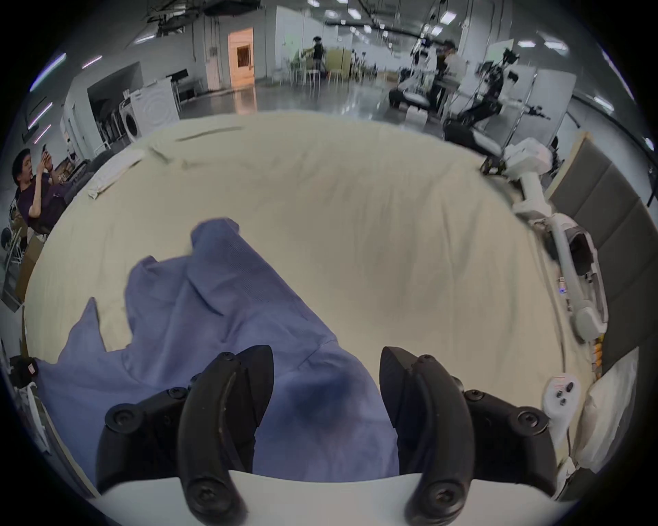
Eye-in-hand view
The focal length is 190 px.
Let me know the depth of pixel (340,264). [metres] 0.185 metres.
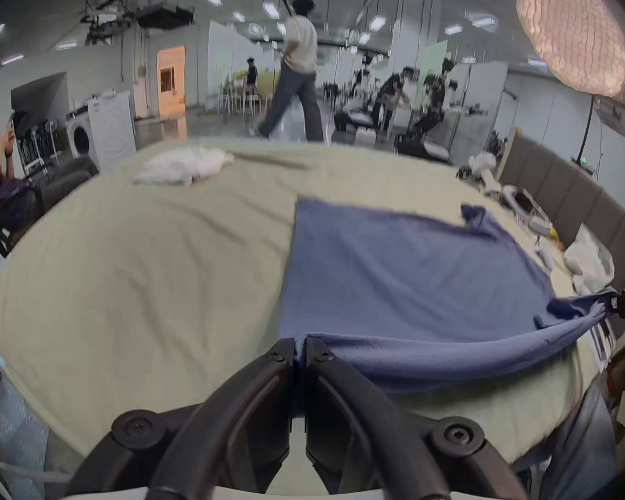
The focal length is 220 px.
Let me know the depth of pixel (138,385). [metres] 0.158 metres.
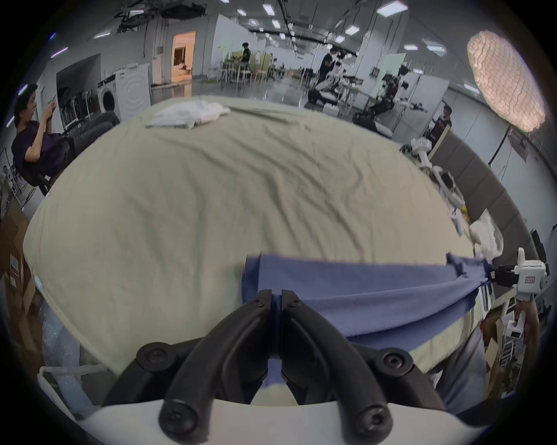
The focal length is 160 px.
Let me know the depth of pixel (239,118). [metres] 0.511 metres.
